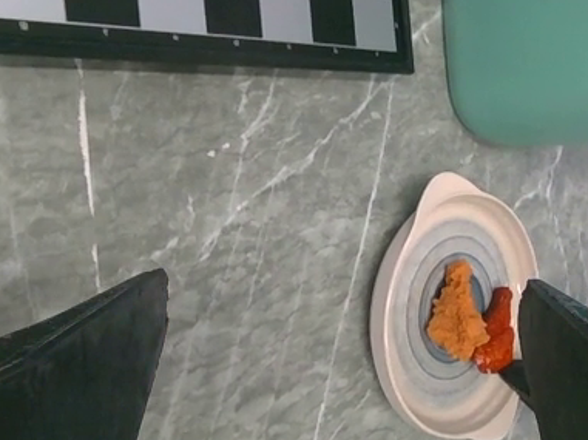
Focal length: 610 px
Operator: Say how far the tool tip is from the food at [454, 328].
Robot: 30.4 cm
